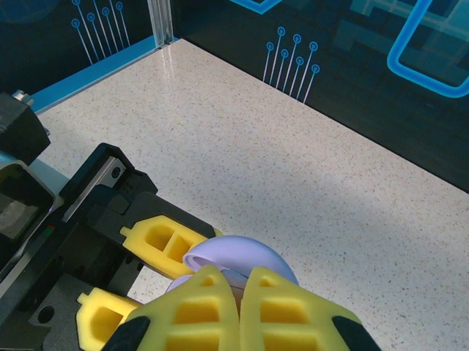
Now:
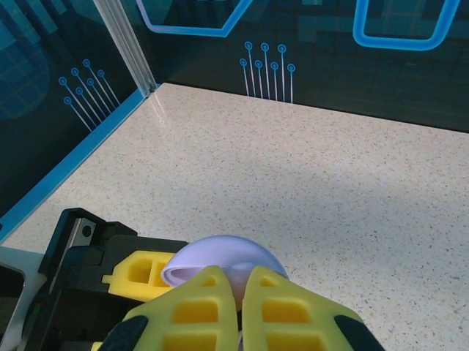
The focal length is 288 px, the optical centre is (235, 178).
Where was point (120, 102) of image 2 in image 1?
[130, 44]
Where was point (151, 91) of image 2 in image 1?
[166, 42]
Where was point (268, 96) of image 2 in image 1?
[283, 89]
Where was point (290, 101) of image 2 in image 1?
[303, 101]
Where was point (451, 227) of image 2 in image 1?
[412, 269]
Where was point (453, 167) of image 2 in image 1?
[433, 214]
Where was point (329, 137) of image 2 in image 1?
[329, 148]
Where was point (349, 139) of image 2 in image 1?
[348, 157]
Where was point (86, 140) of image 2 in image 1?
[83, 72]
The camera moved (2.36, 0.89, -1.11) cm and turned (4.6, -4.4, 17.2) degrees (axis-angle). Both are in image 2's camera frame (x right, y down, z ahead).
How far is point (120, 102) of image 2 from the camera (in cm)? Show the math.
Match in image 1: (130, 44)
Lens distortion: small
Without the rotation = (130, 44) rotated by (-4.6, 4.4, -17.2) degrees = (127, 105)
Shift in x = 127 − 120 = 7 px, too small to triangulate
Depth ≈ 78.4 cm
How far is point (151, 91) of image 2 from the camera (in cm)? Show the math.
Match in image 1: (166, 42)
Lens distortion: small
Without the rotation = (166, 42) rotated by (-4.6, 4.4, -17.2) degrees = (159, 93)
Shift in x = 159 − 151 = 8 px, too small to triangulate
Depth ≈ 82.4 cm
